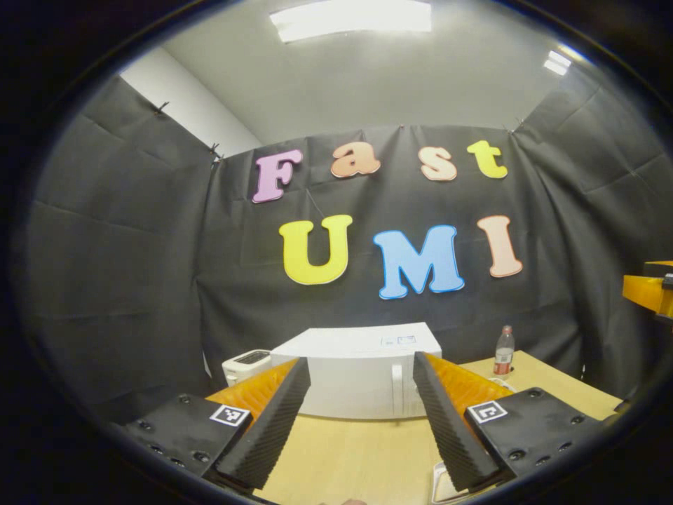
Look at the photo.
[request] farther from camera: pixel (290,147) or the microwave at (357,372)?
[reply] pixel (290,147)
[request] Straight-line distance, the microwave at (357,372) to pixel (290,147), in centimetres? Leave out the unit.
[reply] 140
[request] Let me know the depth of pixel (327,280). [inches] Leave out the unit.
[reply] 39
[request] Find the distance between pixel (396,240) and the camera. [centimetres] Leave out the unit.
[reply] 99
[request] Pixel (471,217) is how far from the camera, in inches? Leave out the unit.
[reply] 37
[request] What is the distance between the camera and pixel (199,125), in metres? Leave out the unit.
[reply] 1.64
